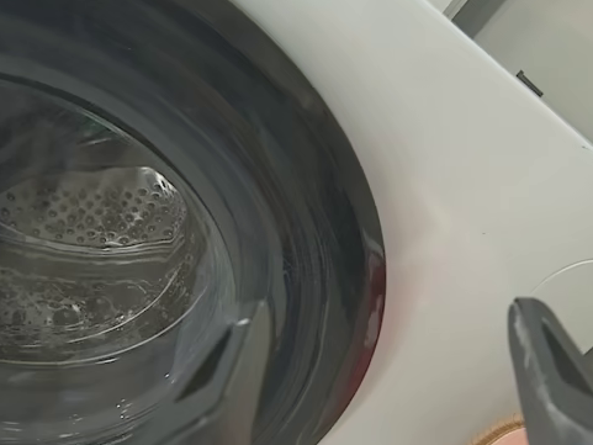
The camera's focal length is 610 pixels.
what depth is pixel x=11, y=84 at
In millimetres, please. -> Close to 376 mm.
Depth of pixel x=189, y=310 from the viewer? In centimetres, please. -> Looks like 48.3 cm.
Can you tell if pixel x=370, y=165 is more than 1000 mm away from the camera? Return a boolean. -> false
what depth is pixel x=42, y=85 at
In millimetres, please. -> Roughly 376 mm from the viewpoint.
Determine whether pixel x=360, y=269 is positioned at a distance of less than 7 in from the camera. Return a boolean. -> false
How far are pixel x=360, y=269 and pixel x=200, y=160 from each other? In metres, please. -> Looks like 0.123 m.
